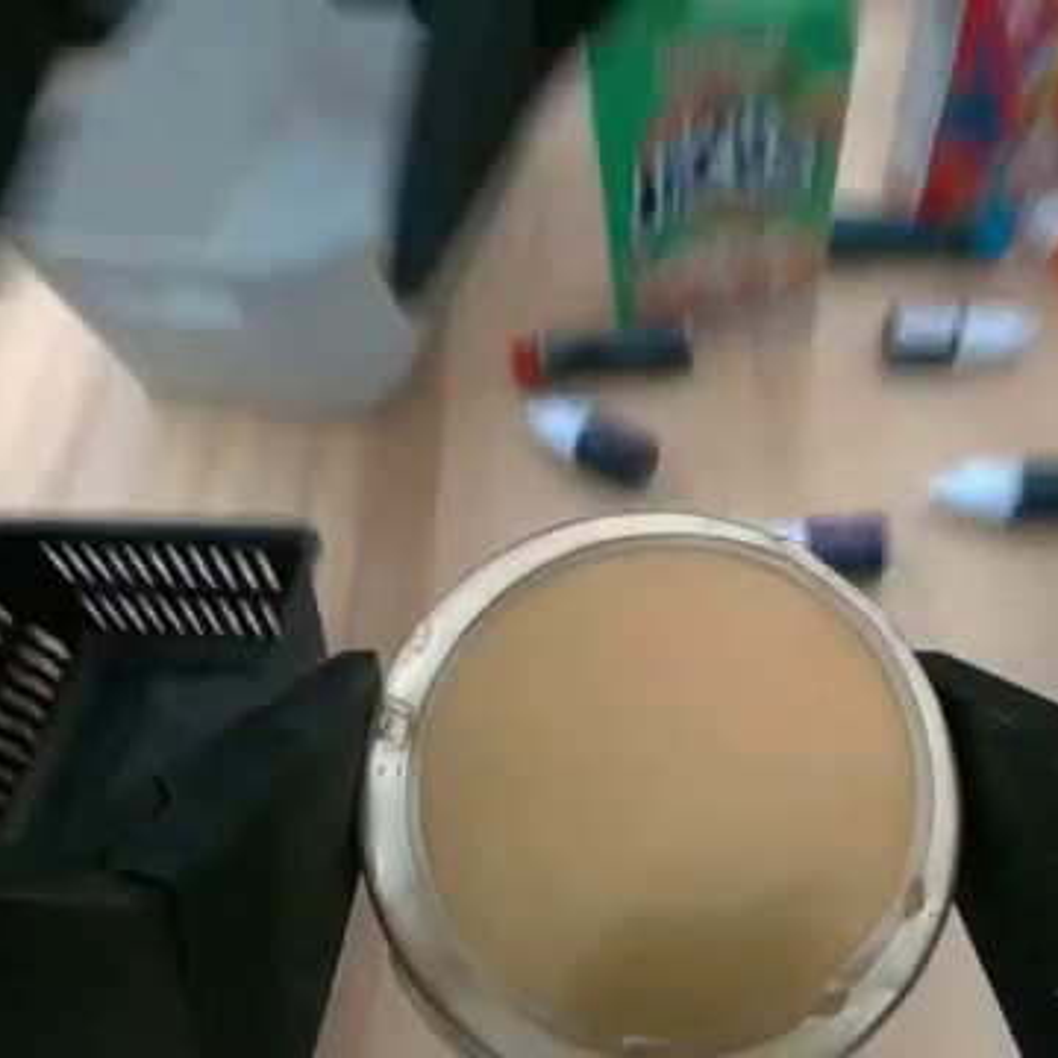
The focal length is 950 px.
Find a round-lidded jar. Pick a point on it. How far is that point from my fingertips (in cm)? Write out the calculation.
Where the fingertips would meet: at (648, 704), depth ≈ 11.0 cm
Round-lidded jar: at (659, 783), depth ≈ 8.8 cm
Ahead = object depth - fingertip depth = 8.8 - 11.0 = -2.2 cm
Right of the fingertips ≈ -0.1 cm
Down from the fingertips ≈ 0.4 cm
Straight-line distance = √(ahead² + right² + down²) = √((-2.2)² + (-0.1)² + 0.4²) = 2.2 cm
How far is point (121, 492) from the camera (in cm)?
35.6
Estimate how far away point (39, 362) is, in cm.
40.2
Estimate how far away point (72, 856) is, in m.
0.062
